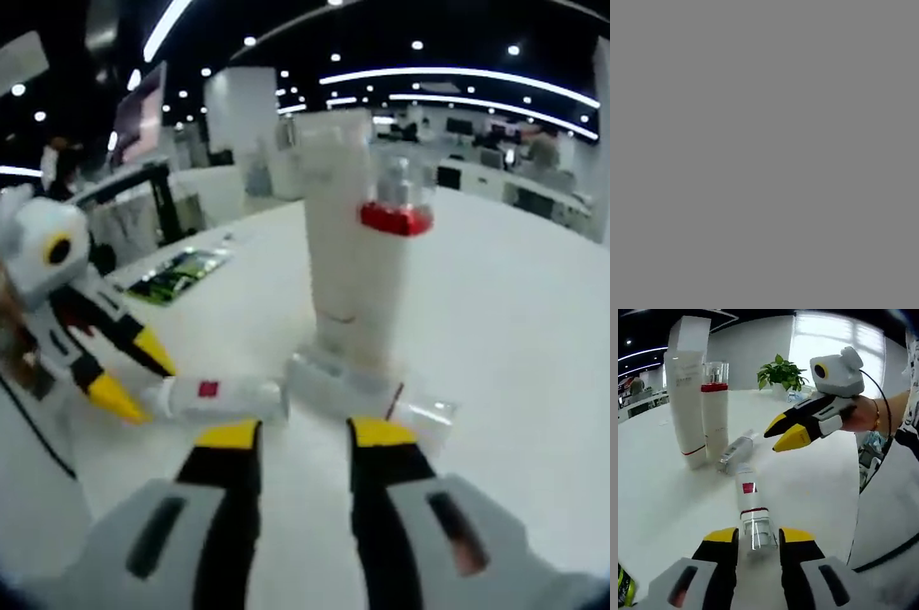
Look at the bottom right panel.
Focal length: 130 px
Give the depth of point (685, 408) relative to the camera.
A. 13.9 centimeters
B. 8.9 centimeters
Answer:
A
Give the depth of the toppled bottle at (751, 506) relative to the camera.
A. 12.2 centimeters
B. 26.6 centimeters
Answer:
A
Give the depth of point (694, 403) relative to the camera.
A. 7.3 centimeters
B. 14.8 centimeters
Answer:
B
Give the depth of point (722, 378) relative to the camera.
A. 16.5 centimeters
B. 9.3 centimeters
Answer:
A
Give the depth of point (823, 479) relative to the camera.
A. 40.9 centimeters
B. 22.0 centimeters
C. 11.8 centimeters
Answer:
B
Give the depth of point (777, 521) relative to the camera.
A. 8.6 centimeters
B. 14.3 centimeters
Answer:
B
